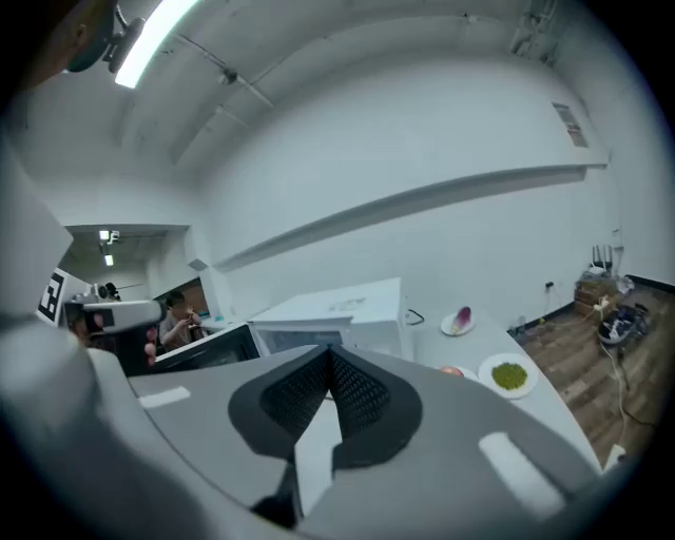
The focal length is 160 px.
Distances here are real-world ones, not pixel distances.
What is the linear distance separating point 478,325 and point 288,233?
153.1 centimetres

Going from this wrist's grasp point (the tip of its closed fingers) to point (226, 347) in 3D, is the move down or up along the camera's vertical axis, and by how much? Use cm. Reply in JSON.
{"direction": "down", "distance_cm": 16.5}

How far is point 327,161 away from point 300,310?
1301mm

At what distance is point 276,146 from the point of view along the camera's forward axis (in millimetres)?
1357

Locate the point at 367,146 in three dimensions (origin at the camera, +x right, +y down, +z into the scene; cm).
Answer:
(24.6, -97.9, 109.7)

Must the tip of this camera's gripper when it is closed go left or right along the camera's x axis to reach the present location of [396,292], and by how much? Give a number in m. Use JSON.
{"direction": "right", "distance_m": 0.142}

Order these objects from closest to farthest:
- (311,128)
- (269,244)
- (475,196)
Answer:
(475,196), (311,128), (269,244)

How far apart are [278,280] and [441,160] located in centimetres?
187.3

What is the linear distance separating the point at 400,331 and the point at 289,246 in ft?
5.05

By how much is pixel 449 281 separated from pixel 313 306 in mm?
1238

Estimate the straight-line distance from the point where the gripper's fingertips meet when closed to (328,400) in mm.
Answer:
402

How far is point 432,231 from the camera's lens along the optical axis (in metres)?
1.16

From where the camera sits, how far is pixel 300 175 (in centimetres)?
132.1

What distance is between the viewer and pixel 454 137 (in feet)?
2.83

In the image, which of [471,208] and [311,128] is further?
[311,128]

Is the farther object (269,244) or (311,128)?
(269,244)

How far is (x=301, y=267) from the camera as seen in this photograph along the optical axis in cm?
159.6

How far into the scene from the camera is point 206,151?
1.58 metres

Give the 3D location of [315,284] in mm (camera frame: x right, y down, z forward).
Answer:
(-210, 169, 1564)

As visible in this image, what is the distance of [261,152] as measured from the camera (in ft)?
4.69

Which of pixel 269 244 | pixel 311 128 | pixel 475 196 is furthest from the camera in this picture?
pixel 269 244

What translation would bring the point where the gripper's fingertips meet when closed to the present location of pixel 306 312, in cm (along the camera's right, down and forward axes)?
(-6.8, 5.8, 27.0)

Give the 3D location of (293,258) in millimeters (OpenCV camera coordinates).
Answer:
(-448, -86, 1614)

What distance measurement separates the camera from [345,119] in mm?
1109

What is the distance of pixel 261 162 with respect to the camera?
144.6cm

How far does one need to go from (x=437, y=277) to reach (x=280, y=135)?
2.04 meters
